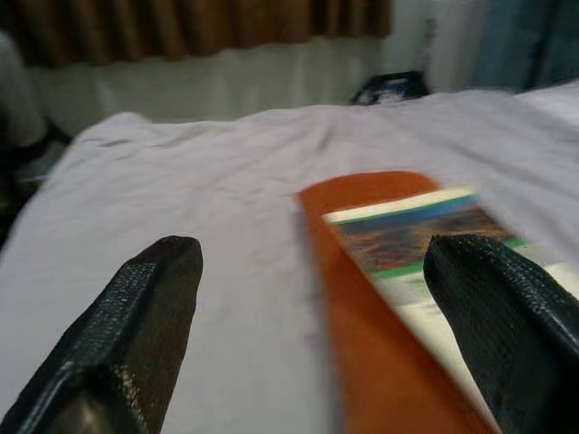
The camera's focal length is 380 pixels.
**How far away does the surface at (219, 200) sit from the point where this was shot?
Options: 0.695 metres | 1.299 metres**
0.695 metres

**Determine whether the surface at (84, 161) or the surface at (268, 250) is closer to the camera.
Options: the surface at (268, 250) | the surface at (84, 161)**
the surface at (268, 250)

**Is the surface at (453, 283) nearer the camera than the surface at (233, 404), or is it the reverse?
Options: the surface at (453, 283) | the surface at (233, 404)**
the surface at (453, 283)

**What is the Euclidean distance between the surface at (420, 176) and the surface at (219, 200)?
Options: 0.358 metres | 1.646 metres | 0.167 metres | 0.768 metres**
0.358 metres

